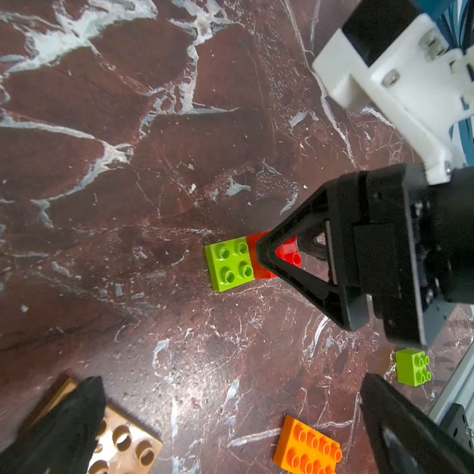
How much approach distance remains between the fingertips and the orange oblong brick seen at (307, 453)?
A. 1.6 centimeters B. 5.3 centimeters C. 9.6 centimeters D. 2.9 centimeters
B
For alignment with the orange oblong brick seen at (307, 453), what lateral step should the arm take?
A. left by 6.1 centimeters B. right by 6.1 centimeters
B
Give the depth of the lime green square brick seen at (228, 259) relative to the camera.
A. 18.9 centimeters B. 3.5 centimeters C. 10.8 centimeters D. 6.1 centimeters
A
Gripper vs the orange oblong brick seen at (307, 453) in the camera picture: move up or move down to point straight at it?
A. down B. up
A
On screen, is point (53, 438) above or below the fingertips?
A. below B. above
A
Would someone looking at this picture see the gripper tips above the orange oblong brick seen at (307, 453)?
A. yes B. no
A
